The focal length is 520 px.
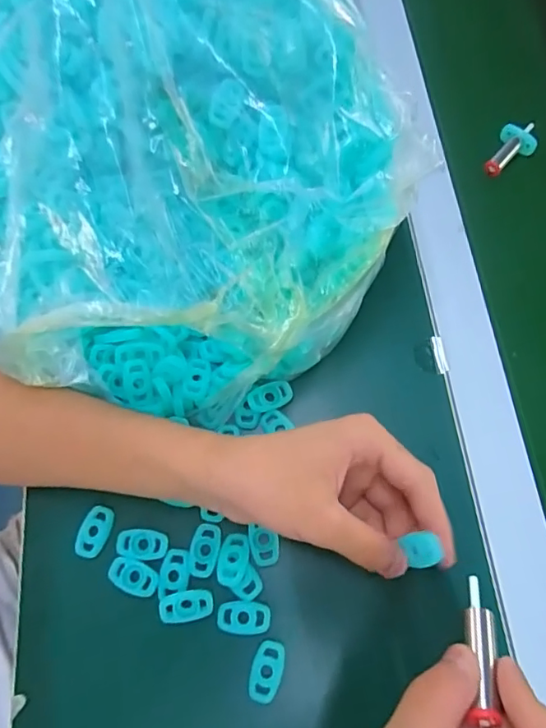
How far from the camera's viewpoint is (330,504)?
0.258 meters

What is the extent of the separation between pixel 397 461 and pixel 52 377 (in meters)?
0.216

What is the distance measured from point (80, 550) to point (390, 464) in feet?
0.684

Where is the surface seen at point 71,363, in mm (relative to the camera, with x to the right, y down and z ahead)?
(-125, 1, 332)

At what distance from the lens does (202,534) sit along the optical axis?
1.101 ft

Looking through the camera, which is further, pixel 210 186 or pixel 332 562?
pixel 332 562

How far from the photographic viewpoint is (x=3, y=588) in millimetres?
432

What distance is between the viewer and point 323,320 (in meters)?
0.327

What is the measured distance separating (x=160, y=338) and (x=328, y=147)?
0.171 m

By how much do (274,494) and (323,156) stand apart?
0.738 ft

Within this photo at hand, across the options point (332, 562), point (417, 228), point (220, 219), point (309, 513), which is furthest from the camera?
point (332, 562)

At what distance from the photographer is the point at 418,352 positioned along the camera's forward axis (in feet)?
1.213

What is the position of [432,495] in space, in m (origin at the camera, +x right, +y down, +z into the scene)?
(0.088, 0.072, 0.276)

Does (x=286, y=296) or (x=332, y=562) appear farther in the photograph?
(x=332, y=562)

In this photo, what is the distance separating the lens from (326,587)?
36.4cm

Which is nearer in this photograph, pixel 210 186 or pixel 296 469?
pixel 296 469

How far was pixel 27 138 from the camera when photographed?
1.146 ft

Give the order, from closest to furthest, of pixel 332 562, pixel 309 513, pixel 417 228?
pixel 309 513 < pixel 417 228 < pixel 332 562

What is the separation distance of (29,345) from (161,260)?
101 millimetres

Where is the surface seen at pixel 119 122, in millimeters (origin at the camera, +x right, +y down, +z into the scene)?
(-100, -158, 352)

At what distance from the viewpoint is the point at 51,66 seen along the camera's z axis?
342 millimetres

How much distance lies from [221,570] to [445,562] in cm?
13.6

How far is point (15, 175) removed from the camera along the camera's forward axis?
0.343 meters
